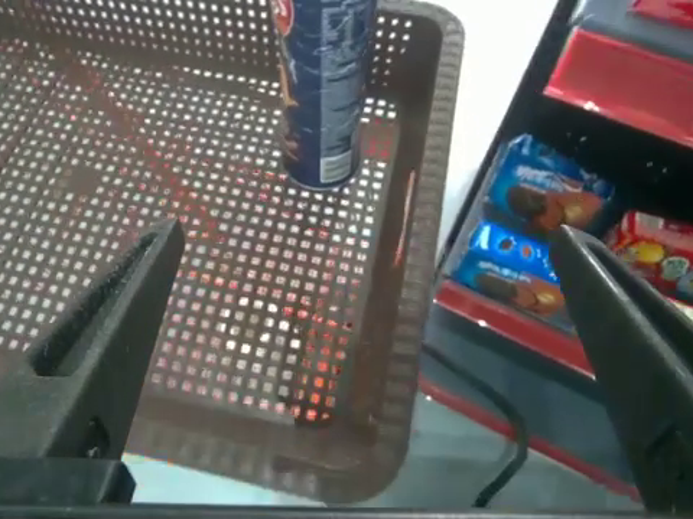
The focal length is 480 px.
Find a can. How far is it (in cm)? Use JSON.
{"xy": [321, 26], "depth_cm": 23.3}
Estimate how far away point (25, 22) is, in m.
0.42
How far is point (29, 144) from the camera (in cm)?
39.2
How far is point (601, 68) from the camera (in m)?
0.27
